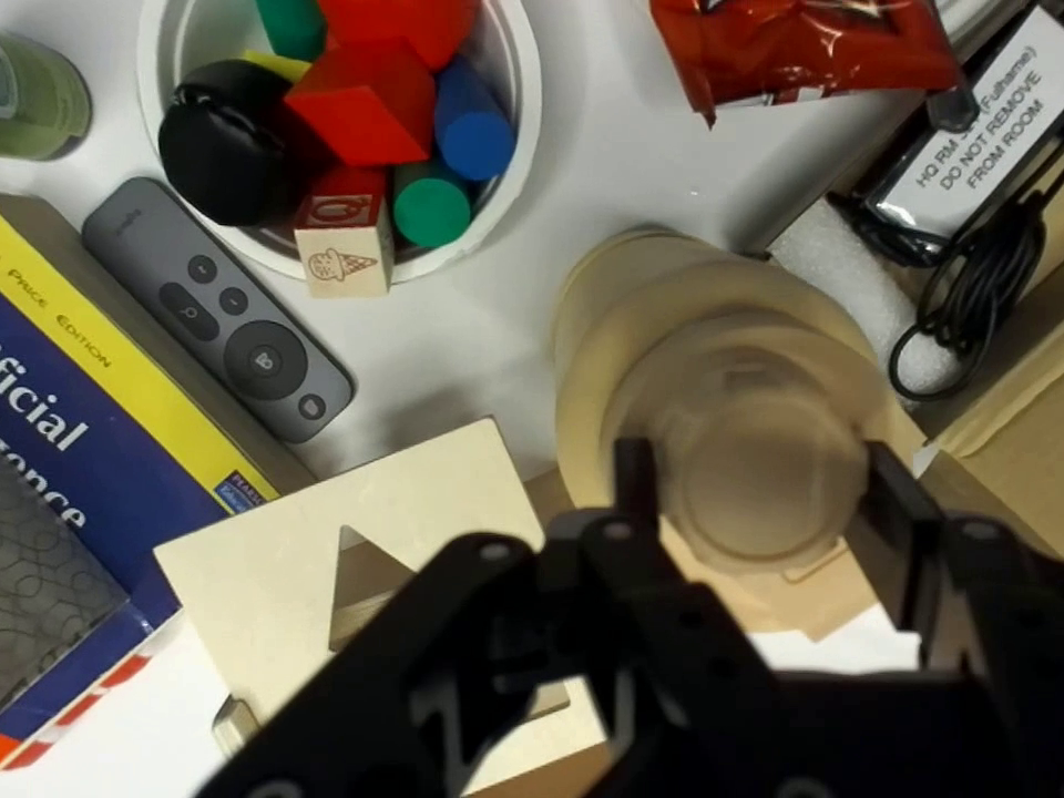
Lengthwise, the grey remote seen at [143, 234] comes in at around 14.1 centimetres.
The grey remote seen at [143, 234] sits 37.6 centimetres from the camera.
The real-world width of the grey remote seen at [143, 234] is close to 4.6 centimetres.
